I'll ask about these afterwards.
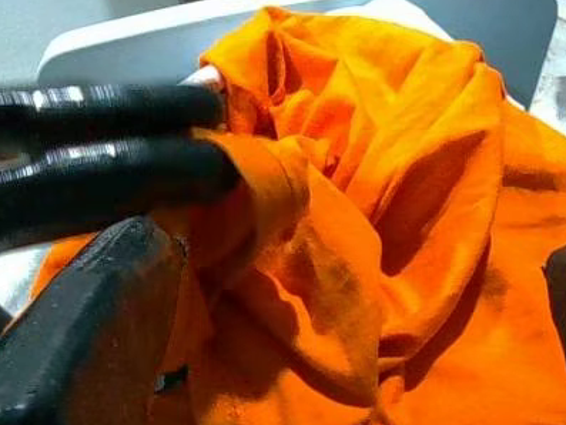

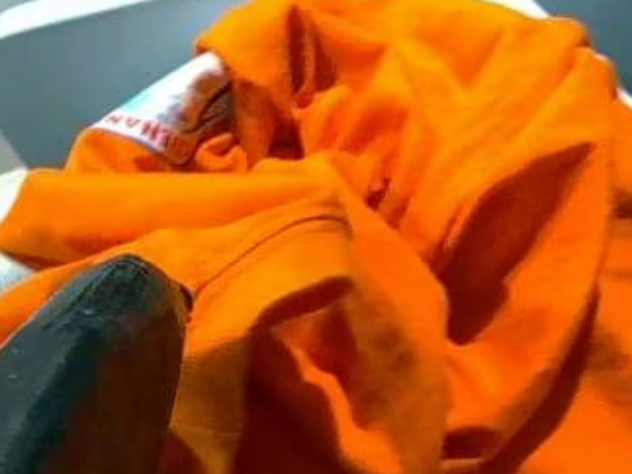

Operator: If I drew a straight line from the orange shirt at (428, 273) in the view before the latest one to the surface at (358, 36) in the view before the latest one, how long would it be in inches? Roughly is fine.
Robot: 6
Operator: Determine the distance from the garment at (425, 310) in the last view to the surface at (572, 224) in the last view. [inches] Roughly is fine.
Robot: 2
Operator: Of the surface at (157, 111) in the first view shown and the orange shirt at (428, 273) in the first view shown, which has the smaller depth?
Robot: surface at (157, 111) in the first view shown
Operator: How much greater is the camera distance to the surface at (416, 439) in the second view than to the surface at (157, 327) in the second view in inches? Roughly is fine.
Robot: 4
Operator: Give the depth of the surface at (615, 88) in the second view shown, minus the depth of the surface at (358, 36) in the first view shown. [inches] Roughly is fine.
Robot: -2
